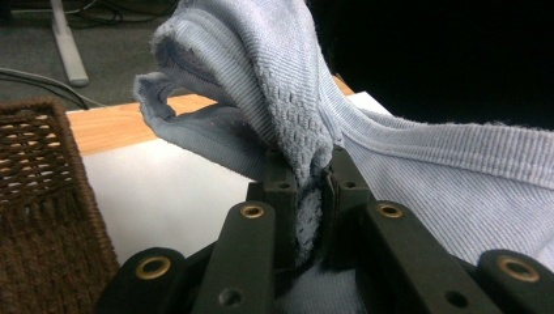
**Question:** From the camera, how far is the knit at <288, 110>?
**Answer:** Around 0.091 m.

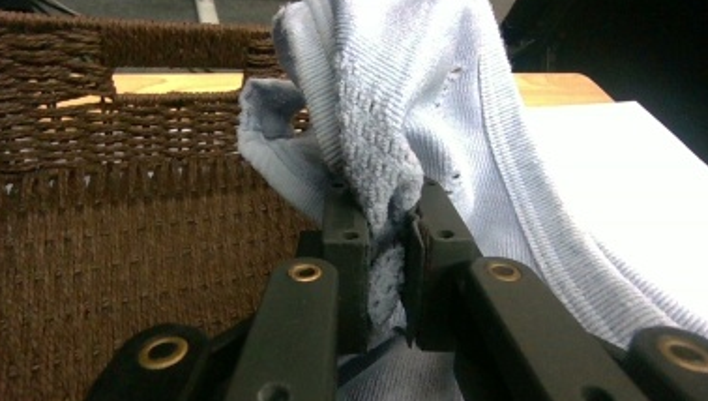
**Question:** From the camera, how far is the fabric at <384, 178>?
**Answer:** Around 0.091 m.

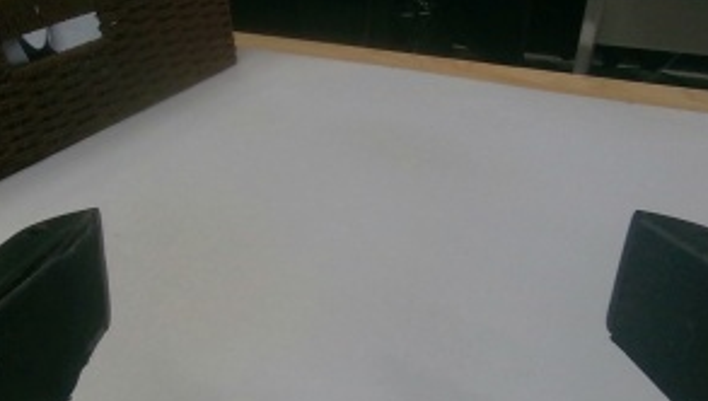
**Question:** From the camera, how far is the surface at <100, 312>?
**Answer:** Around 0.080 m.

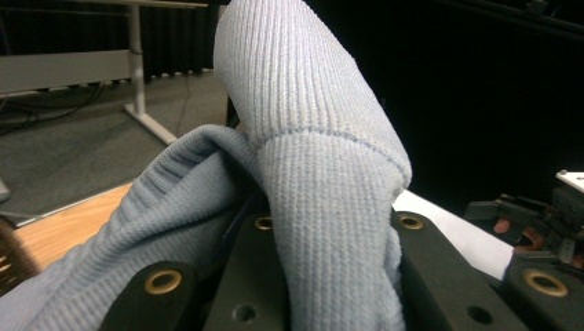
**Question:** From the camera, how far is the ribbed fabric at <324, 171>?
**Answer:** Around 0.058 m.

